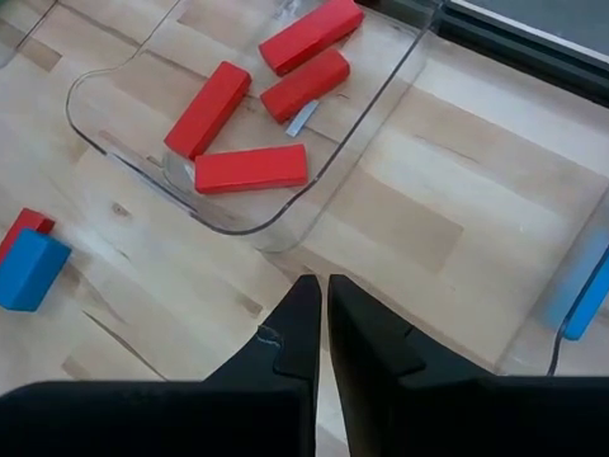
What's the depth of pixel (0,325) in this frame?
~34 cm

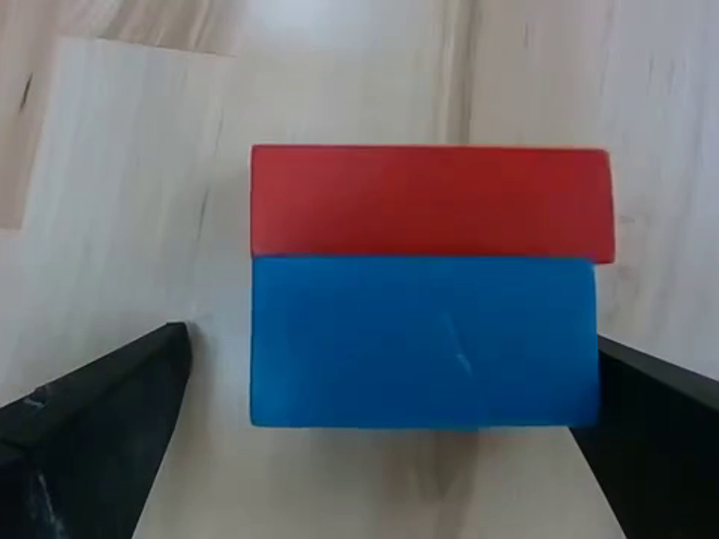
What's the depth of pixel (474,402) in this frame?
~8 cm

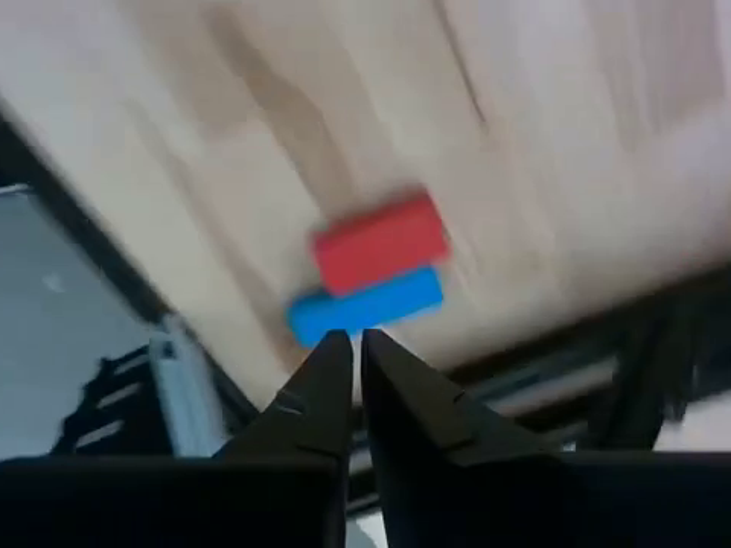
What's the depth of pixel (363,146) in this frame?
~22 cm

